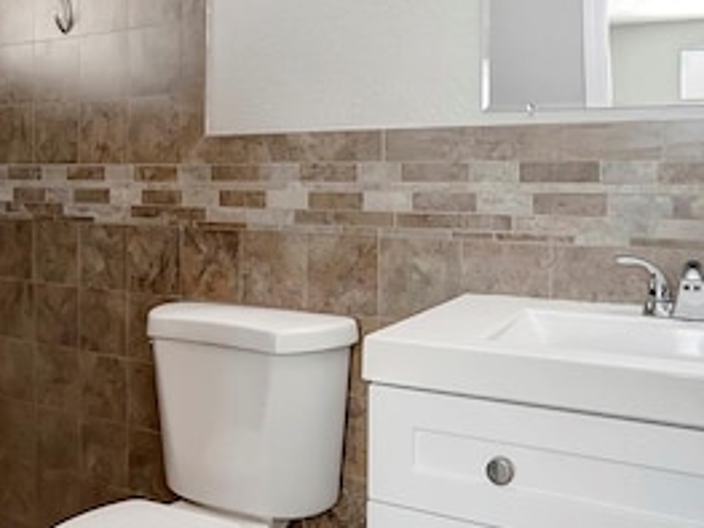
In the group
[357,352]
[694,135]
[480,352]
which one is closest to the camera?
[480,352]

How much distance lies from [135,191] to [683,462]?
4.52 ft

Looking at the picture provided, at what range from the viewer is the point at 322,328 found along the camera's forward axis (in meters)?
1.54

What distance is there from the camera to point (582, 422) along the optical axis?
1002mm

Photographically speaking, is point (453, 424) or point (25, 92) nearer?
point (453, 424)

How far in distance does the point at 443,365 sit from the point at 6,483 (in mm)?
1619

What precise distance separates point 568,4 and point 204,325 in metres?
0.92

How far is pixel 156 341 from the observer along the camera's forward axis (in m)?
1.61

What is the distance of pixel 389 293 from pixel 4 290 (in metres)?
1.17

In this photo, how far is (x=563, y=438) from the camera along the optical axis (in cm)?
101

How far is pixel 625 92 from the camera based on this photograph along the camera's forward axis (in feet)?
4.66

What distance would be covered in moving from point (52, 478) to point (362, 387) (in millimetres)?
970

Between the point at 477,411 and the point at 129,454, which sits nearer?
the point at 477,411

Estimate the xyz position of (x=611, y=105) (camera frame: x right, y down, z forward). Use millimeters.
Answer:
(451, -283, 1427)

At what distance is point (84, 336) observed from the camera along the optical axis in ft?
6.49

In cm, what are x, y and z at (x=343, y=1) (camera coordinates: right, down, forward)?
(-2, -56, 163)

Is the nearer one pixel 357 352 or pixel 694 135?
pixel 694 135

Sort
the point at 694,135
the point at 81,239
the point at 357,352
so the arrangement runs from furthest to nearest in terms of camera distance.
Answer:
the point at 81,239 → the point at 357,352 → the point at 694,135

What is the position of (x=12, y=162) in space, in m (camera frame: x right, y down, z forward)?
(-0.96, -0.29, 2.08)

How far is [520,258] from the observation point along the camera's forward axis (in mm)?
1513

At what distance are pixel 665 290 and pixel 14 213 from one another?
1636mm

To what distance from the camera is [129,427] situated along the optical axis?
1.92 metres

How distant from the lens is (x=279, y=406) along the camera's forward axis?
152 cm
